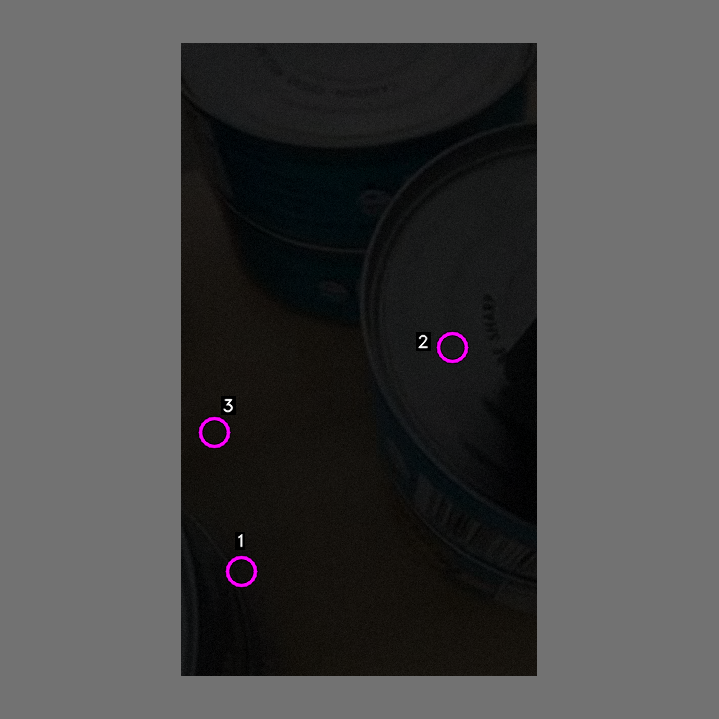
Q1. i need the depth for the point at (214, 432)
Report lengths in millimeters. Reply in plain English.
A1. About 173 mm from the camera.

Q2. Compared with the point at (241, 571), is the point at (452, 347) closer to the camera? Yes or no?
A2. yes

